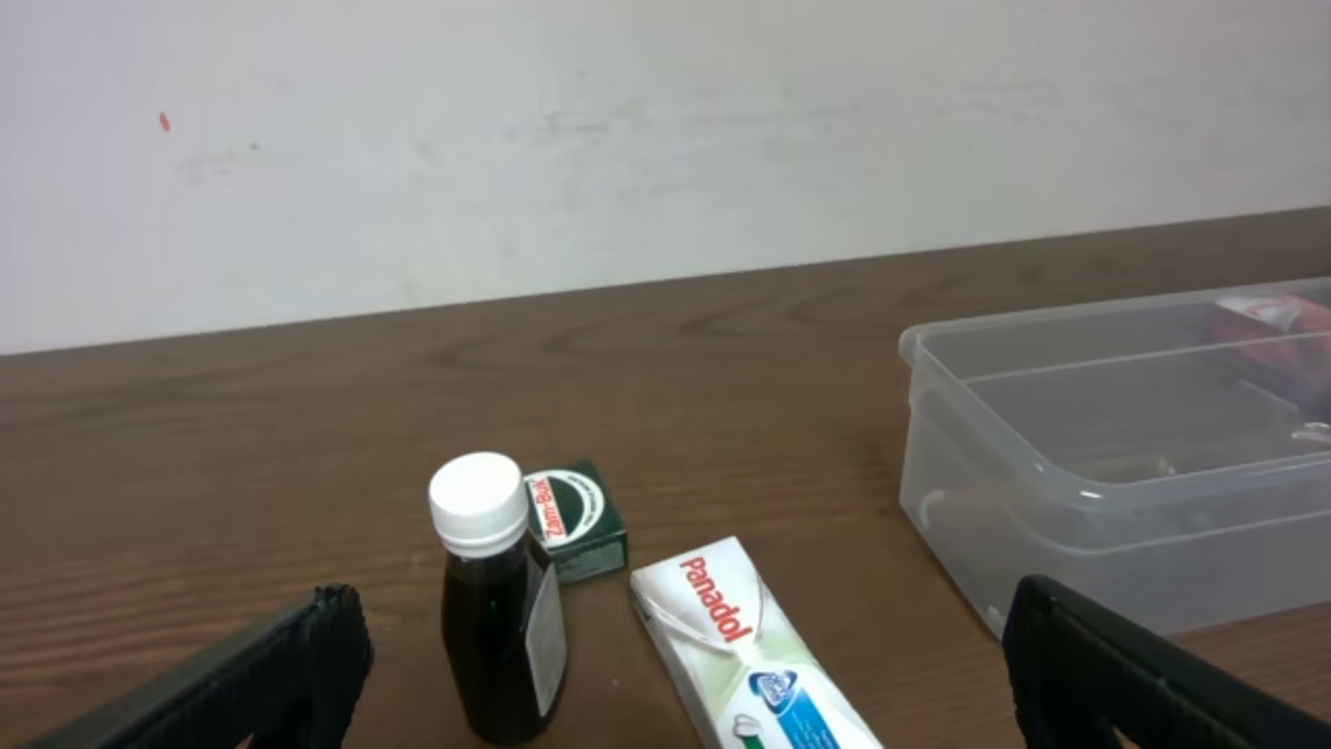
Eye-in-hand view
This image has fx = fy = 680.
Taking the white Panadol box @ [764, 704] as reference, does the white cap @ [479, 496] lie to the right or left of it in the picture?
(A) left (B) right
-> (A) left
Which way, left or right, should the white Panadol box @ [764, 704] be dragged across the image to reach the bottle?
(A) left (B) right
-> (A) left
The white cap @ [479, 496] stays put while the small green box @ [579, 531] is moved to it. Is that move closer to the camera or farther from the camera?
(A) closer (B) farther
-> (A) closer
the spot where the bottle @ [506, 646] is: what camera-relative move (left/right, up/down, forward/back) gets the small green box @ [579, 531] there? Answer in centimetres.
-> left 1.2 cm, down 1.7 cm, back 9.0 cm
